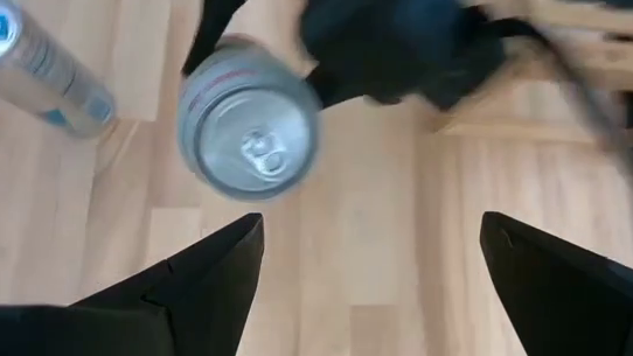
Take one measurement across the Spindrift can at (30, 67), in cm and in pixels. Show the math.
Actual span ≈ 4.9 cm
Endpoints: (5, 98), (52, 40)
Span in the image = sqrt((52 - 5)^2 + (98 - 40)^2) = 75 px
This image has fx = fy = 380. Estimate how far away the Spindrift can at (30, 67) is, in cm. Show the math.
Depth = focal length * actual span / span in the image = 380 * 4.9 / 75 = 24.8 cm
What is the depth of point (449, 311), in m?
0.367
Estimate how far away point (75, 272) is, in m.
0.312
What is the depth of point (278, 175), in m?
0.163
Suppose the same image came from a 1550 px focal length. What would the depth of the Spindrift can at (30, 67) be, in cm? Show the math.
Depth = focal length * actual span / span in the image = 1550 * 4.9 / 75 = 101.3 cm
